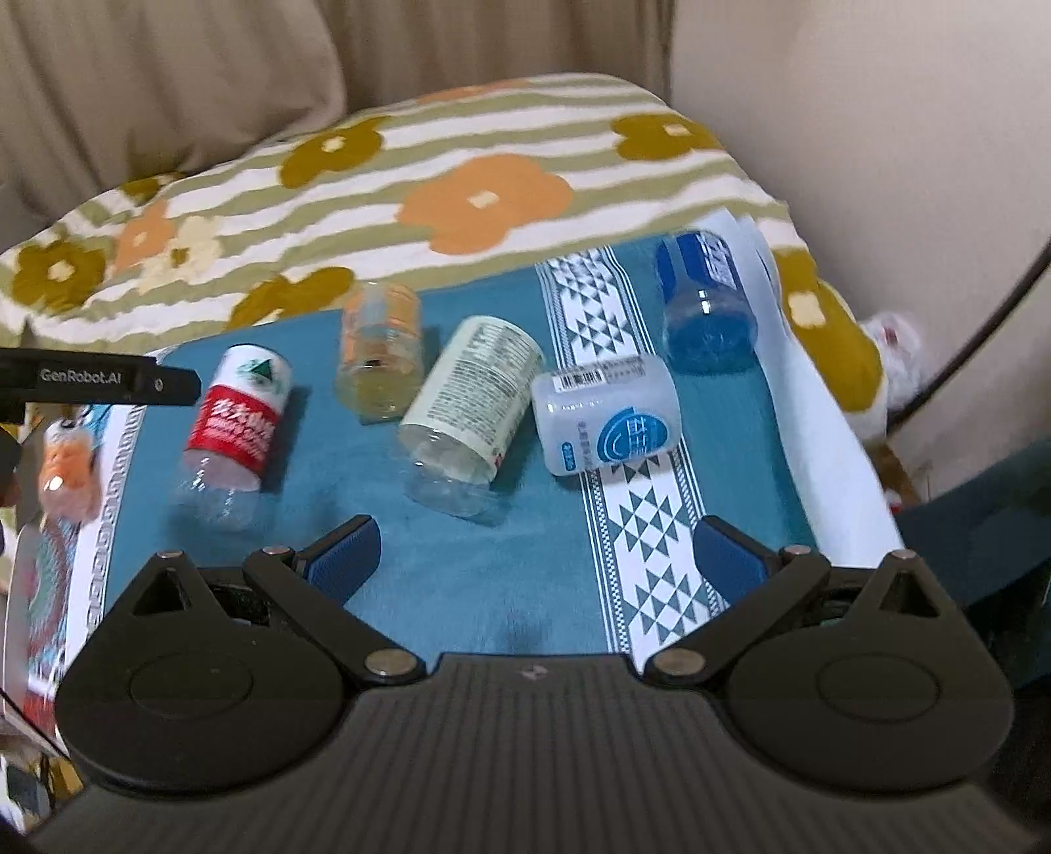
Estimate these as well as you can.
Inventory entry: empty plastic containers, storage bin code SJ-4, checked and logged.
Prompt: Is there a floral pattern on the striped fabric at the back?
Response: Yes, the striped fabric has large flowers on it.

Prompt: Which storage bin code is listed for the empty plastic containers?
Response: The storage bin code listed is SJ-4.

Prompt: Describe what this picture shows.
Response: A black two-fingered gripper points toward several plastic containers lying on a teal cloth, with a striped, flowered cover and beige curtains behind them.

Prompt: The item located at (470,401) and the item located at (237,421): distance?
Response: 0.16 metres

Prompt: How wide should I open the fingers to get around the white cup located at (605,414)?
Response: 0.08 metres

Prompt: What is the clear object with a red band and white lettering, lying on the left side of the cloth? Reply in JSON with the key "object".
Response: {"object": "plastic bottle"}

